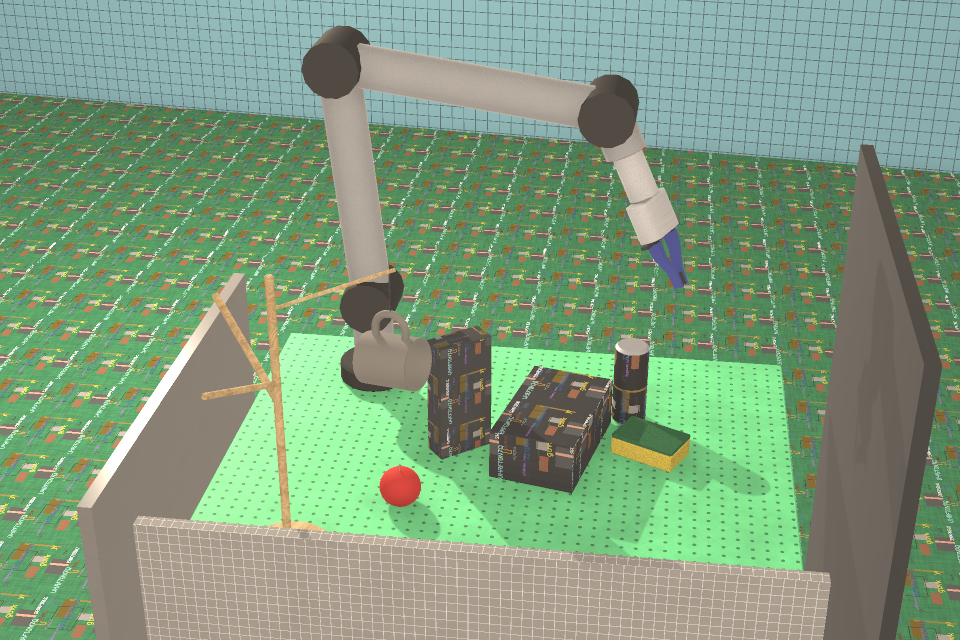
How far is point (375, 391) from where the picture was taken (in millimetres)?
2357

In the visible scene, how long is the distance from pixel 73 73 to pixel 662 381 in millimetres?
3851

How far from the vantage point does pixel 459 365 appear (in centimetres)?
212.0

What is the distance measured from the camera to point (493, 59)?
16.898 ft

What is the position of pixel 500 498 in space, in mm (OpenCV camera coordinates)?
(30, 259, 2085)

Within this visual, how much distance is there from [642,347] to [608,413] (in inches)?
4.69

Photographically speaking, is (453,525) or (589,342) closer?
(453,525)

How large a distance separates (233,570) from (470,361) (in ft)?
1.603

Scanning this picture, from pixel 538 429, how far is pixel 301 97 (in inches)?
138.66

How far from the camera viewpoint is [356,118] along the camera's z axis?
217.6 cm

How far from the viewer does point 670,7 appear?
491.8 centimetres

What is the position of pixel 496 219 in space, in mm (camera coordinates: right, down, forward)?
(53, -321, 4574)

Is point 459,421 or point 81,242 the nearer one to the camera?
point 459,421

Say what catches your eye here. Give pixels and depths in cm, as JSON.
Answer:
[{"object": "can", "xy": [630, 379], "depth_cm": 222.1}]

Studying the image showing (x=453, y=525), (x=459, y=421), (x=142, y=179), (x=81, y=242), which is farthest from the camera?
(x=142, y=179)

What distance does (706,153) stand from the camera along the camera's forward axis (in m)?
5.109

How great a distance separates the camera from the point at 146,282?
4.155 m

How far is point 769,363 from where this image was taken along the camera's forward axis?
3.734m
